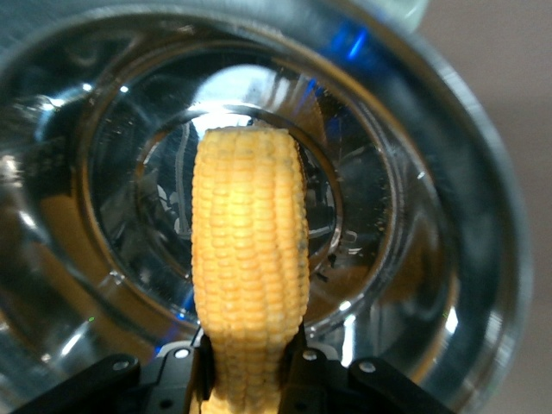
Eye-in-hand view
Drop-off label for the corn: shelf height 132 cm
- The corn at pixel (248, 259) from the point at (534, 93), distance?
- Approximately 8 in
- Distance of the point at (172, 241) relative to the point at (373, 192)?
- Approximately 5 in
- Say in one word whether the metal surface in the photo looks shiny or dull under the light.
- Shiny
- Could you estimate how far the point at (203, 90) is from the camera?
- Approximately 7 in
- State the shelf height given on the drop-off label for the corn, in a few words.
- 132 cm
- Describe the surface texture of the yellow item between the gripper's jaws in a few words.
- Rows of bumpy kernels
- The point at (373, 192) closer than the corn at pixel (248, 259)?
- No
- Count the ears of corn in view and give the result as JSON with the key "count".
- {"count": 1}
